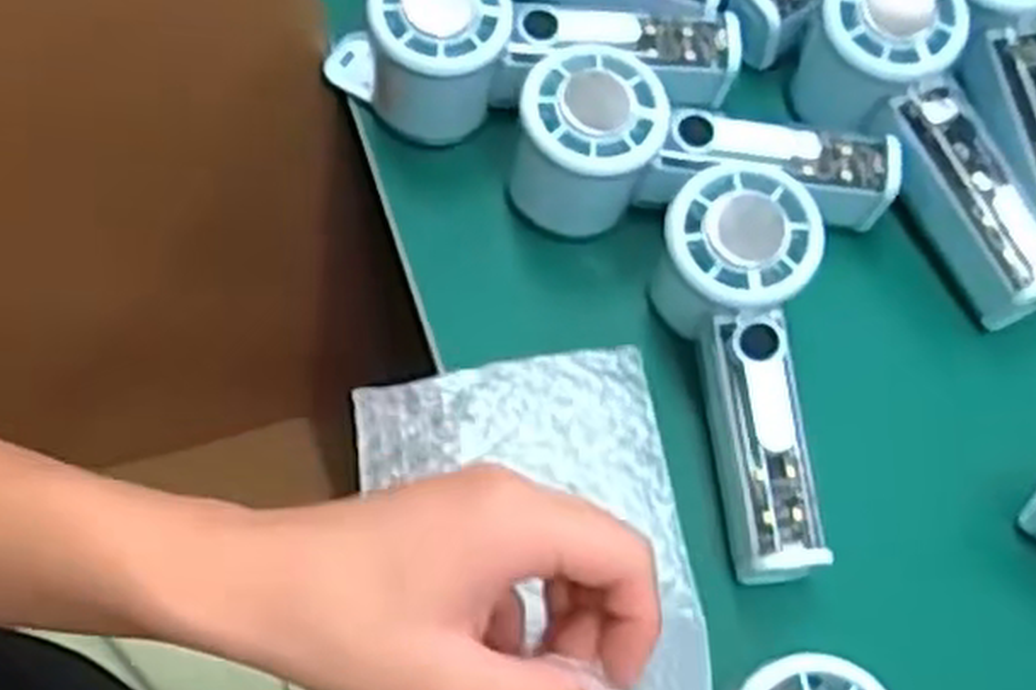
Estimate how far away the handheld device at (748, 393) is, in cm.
44.3
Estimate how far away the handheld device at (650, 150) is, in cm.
46.9
